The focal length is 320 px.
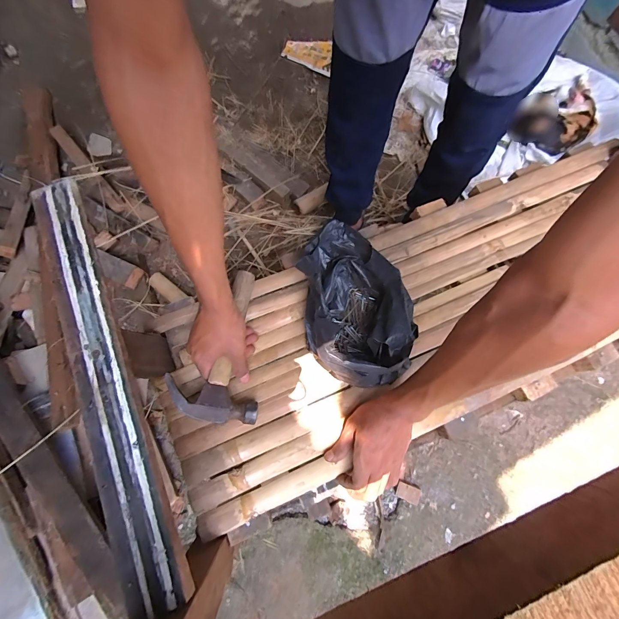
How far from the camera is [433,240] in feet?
1.756

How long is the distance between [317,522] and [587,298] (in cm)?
86.7

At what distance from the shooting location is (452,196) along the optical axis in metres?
0.749

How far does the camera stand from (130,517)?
309mm

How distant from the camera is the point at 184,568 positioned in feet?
1.014

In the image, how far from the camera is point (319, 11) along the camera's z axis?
4.321 ft

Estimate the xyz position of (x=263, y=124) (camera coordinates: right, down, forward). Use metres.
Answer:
(-0.166, -0.667, 1.170)

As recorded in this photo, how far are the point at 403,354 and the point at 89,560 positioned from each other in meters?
0.784

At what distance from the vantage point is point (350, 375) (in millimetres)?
414

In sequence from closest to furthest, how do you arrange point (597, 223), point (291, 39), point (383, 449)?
1. point (597, 223)
2. point (383, 449)
3. point (291, 39)

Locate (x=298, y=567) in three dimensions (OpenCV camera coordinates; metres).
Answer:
(-0.029, 0.653, 0.820)

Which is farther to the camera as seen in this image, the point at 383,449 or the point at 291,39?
the point at 291,39

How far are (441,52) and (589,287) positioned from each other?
1469 mm

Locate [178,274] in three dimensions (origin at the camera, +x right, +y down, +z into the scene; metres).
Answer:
(-0.397, -0.105, 0.986)

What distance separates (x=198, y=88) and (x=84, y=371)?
0.291 m

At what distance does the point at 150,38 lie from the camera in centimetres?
21.7

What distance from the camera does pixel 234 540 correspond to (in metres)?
0.425

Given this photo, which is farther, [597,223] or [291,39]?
[291,39]

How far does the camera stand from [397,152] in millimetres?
1136

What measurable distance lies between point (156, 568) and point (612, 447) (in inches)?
47.01

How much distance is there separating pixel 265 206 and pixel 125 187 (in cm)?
44.8

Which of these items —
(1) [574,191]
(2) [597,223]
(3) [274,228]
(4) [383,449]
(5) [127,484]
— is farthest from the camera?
(3) [274,228]

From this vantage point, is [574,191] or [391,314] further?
[574,191]
